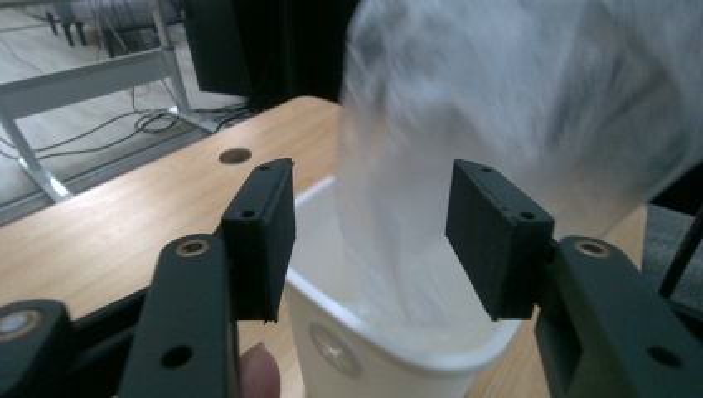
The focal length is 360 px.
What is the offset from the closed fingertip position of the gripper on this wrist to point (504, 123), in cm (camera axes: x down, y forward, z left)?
(-2.7, 4.0, -5.9)

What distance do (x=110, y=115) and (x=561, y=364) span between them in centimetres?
251.8

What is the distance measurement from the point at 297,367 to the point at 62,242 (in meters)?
0.307

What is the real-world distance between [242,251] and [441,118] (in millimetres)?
102

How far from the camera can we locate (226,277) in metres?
0.068

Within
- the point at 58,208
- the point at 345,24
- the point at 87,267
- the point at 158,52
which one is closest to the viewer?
the point at 87,267

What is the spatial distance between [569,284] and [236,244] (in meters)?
0.067

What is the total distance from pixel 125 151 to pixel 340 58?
1147mm

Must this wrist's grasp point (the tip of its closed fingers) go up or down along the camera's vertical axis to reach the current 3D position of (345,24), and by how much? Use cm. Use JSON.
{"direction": "up", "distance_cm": 69.0}

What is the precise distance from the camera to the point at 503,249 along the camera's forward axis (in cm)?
7.9

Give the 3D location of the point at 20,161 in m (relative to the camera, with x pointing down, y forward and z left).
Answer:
(-0.163, 1.549, 1.434)

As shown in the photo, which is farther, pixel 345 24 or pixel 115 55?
pixel 115 55

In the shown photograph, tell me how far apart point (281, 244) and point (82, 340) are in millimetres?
45

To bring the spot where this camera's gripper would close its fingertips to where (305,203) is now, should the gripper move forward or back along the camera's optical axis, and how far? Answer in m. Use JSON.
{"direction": "forward", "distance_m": 0.097}

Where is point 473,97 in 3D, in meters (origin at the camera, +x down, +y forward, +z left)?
(-0.042, 0.148, -0.050)

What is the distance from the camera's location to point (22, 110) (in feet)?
4.774

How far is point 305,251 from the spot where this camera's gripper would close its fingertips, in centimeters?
11.6

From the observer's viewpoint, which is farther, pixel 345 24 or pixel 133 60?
pixel 133 60

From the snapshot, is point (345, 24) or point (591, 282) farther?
point (345, 24)

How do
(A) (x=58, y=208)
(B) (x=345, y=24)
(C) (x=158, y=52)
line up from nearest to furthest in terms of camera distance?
1. (A) (x=58, y=208)
2. (B) (x=345, y=24)
3. (C) (x=158, y=52)

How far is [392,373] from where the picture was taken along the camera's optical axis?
147mm

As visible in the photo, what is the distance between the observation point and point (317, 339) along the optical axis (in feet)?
0.576

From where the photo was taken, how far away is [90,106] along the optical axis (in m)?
2.145

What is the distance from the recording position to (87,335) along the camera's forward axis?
0.064 m

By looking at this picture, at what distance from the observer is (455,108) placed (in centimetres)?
14.8

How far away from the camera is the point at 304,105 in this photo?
2.291ft

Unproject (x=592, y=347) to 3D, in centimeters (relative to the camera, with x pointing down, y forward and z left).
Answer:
(2.2, 5.4, -3.6)
